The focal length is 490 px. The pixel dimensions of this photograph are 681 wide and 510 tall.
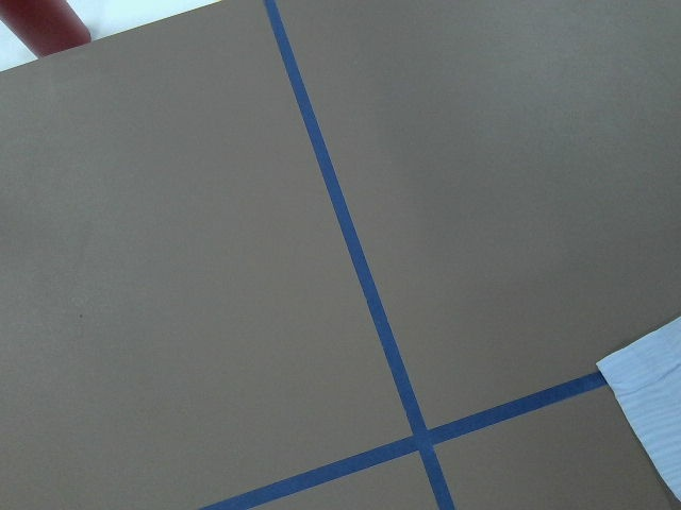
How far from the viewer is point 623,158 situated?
1.227ft

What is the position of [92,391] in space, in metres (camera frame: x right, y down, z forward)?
(-0.178, 0.096, 0.354)

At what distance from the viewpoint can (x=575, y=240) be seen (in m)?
0.360

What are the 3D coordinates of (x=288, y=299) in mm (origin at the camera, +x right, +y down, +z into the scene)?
(-38, 30, 362)

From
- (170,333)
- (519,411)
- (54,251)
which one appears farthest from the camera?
(54,251)

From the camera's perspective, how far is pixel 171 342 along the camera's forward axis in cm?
35.9

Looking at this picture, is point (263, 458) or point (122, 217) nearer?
point (263, 458)

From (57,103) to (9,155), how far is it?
0.195 feet

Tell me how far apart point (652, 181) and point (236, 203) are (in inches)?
12.38

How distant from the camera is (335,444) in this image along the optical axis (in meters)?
0.333

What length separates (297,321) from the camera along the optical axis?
1.172ft

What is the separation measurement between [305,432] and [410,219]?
17.0 cm

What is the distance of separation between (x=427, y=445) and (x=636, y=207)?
9.07 inches

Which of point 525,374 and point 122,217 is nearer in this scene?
point 525,374

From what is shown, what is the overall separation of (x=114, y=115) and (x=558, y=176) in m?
0.361

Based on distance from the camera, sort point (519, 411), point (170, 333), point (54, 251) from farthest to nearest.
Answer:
point (54, 251) > point (170, 333) > point (519, 411)

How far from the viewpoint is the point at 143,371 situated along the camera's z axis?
355mm

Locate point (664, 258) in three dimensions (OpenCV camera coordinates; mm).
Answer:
(230, 1, 352)

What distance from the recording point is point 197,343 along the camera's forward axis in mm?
358

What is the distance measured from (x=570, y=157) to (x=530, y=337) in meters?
0.143

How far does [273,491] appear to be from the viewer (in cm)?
32.8

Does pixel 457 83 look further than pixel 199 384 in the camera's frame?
Yes

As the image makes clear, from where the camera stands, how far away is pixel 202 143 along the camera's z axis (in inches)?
15.81
